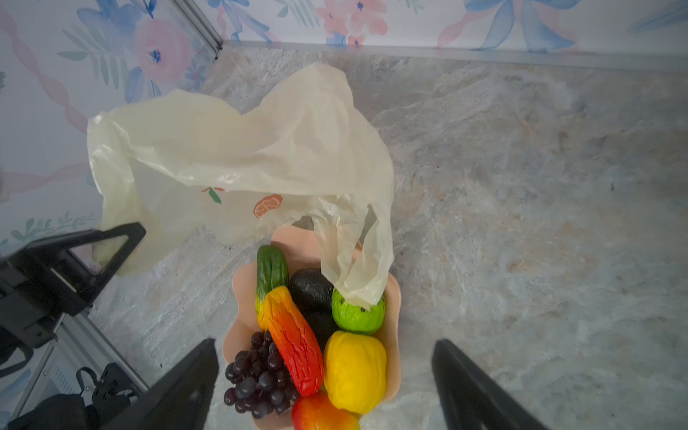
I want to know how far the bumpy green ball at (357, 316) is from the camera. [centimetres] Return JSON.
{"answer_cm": 27.2}
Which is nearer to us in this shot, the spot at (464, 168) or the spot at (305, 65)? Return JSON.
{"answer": "spot at (464, 168)"}
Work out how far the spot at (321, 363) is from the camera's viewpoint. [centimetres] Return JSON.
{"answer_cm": 27.3}
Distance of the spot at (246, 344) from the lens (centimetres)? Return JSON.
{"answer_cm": 34.8}
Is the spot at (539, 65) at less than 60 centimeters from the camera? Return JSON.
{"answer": true}
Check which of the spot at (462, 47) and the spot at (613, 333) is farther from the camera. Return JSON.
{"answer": "spot at (462, 47)"}
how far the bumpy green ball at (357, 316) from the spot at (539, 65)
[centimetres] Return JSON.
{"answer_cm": 43.6}
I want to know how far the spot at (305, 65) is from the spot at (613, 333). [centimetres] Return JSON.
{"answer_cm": 62.0}
